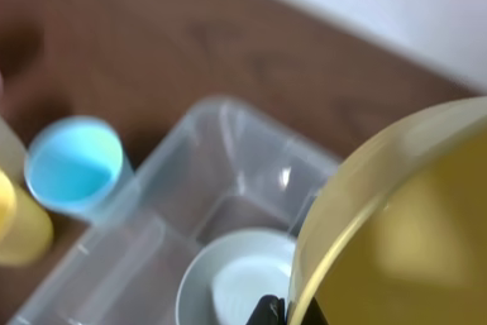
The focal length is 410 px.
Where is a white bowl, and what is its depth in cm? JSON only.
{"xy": [238, 271], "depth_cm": 37.3}
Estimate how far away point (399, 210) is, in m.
0.13
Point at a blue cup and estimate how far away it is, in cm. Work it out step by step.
Position in the image: (77, 163)
Edges: (64, 212), (95, 119)
Size in the image = sqrt((95 - 64)^2 + (212 - 119)^2) = 98 px
Actual size ≈ 8.0 cm
Distance = focal length * actual size / size in the image = 410 * 8.0 / 98 = 33.5 cm
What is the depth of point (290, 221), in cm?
39.7
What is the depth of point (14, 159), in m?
0.37
